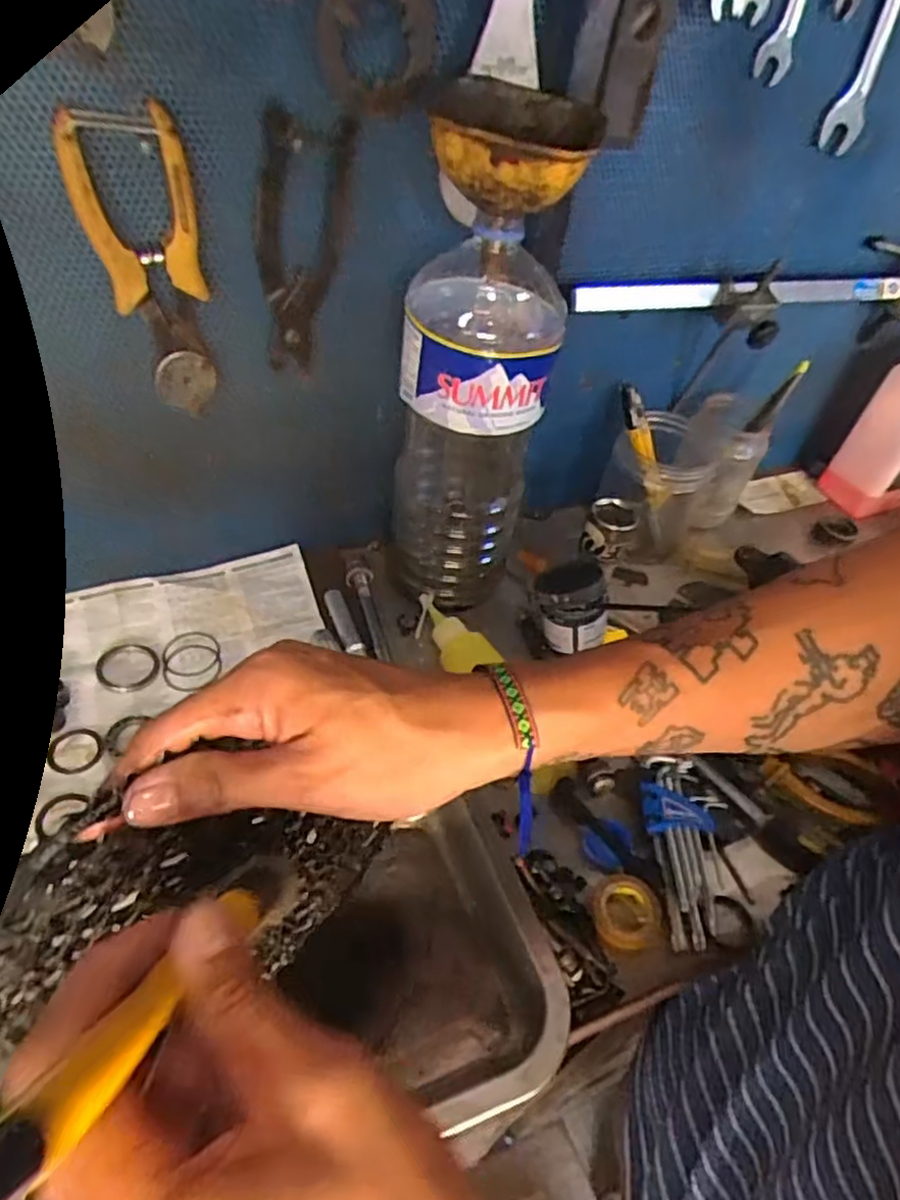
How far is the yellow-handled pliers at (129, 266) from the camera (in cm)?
40.7
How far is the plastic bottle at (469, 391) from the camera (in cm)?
51.9
